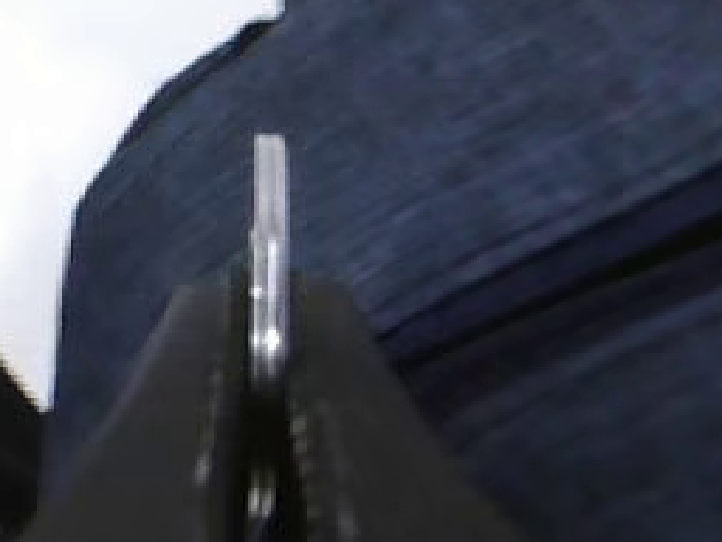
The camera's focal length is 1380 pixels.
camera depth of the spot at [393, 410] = 95 mm
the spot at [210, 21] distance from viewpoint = 478 mm
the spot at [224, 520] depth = 85 mm
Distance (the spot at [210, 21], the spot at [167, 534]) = 412 mm
